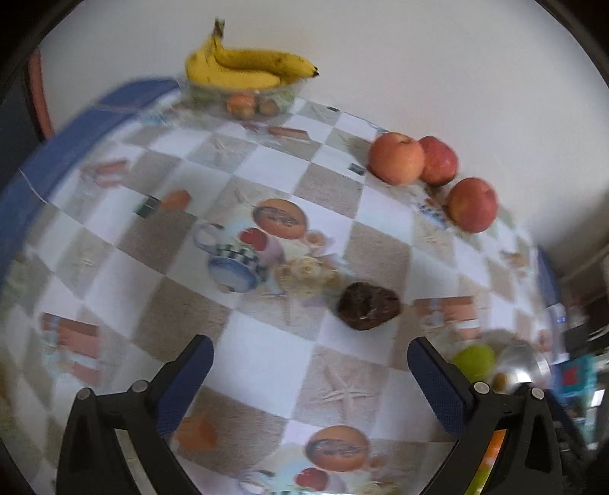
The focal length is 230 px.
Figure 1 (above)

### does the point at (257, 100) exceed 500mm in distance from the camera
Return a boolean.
false

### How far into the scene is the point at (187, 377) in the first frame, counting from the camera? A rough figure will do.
76mm

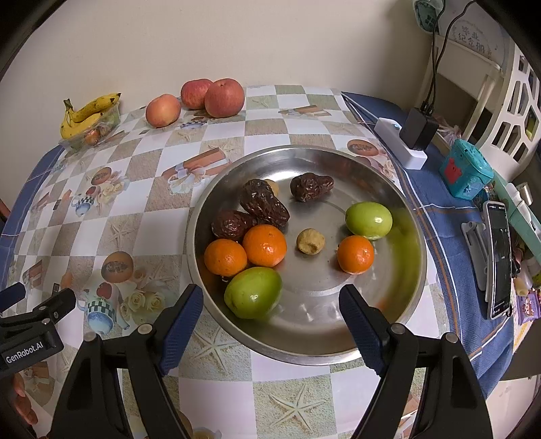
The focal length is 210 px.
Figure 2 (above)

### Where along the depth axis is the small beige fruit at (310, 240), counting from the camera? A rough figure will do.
186mm

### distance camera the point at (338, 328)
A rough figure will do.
161mm

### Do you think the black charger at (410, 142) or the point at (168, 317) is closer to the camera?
the point at (168, 317)

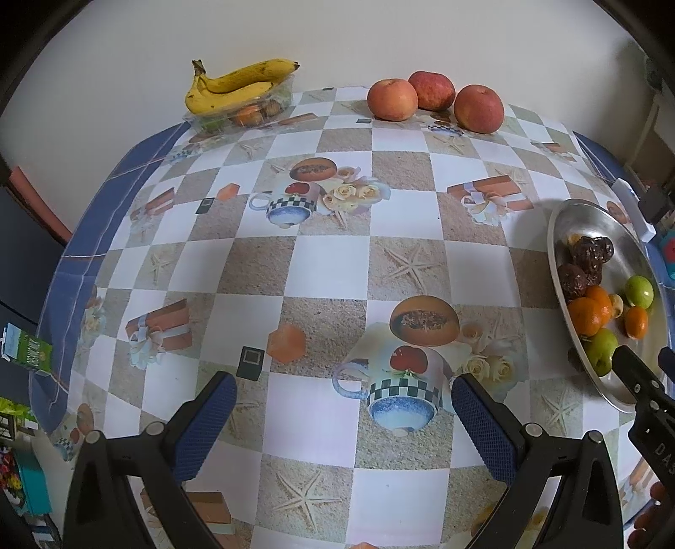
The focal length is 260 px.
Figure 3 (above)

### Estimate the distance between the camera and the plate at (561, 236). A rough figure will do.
191mm

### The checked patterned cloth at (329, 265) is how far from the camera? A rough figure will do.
213mm

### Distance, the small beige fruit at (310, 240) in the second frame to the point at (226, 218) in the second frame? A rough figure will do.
79mm

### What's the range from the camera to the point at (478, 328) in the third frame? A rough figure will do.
177mm

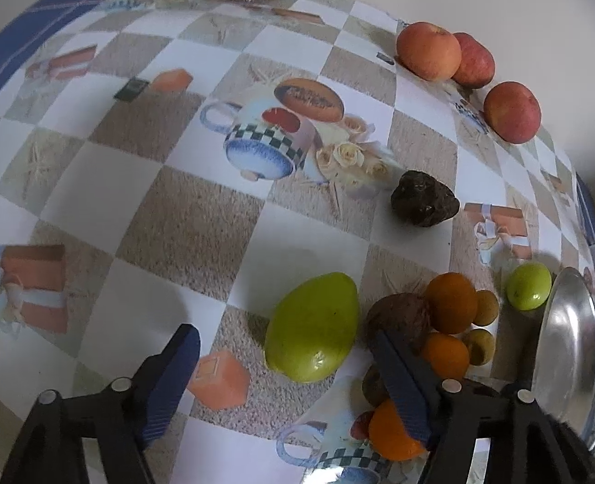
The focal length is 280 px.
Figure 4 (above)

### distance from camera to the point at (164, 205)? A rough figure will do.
142mm

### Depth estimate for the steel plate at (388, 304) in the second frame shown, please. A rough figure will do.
162mm

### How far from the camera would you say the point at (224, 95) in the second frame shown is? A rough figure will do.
294mm

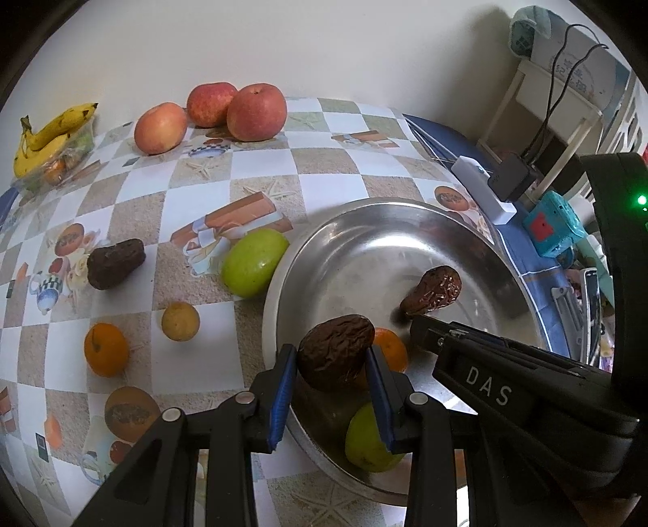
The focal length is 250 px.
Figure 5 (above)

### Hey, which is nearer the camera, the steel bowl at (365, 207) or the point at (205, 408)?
the point at (205, 408)

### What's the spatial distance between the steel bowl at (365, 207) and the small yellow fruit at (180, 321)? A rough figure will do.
156mm

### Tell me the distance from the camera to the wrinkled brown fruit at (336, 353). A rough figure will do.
110mm

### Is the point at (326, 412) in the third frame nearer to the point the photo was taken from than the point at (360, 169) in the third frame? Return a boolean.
true

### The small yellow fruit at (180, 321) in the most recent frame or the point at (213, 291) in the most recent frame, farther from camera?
the point at (213, 291) in the most recent frame

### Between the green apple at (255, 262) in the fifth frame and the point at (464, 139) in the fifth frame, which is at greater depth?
the point at (464, 139) in the fifth frame

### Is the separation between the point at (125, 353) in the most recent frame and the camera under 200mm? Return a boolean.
true

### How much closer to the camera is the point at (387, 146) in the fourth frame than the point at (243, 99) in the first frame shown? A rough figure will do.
54mm

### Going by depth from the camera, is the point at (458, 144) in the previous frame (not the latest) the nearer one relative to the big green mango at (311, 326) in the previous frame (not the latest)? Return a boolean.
false

